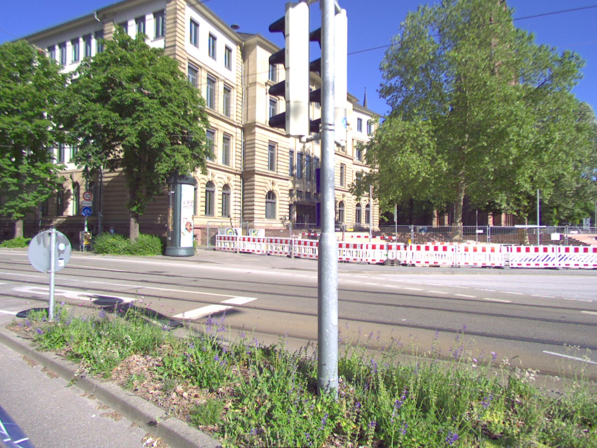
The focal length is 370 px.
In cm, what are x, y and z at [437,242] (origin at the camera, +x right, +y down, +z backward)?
(1532, 194, -4164)

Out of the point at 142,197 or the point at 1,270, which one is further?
the point at 142,197

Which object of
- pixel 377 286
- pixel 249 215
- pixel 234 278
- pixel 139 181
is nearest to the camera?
pixel 377 286

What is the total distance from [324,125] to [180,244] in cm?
1862

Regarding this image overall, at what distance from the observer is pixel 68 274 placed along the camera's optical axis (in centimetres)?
1214

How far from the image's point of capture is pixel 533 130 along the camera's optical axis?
2726cm

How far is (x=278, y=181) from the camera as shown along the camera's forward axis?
3827 cm

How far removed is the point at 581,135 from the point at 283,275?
93.9 feet

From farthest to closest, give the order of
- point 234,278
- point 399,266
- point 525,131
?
point 525,131 → point 399,266 → point 234,278

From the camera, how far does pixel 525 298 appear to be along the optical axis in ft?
29.1

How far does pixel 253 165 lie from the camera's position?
35345 millimetres

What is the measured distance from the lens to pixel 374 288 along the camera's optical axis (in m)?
10.3

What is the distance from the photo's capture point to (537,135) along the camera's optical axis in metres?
27.7

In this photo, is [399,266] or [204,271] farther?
[399,266]

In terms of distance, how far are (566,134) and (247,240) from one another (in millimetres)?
25336

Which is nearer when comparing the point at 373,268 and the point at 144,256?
the point at 373,268

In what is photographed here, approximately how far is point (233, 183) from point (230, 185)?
1.27ft

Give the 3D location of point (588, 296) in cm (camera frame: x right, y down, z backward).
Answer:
(698, 170, -925)

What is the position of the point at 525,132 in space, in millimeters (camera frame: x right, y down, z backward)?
(15486, -6048, -25925)

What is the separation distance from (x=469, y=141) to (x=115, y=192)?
28352 millimetres

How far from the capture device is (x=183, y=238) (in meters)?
20.6

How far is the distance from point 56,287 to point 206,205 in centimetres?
2313

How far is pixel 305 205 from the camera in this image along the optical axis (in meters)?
43.1
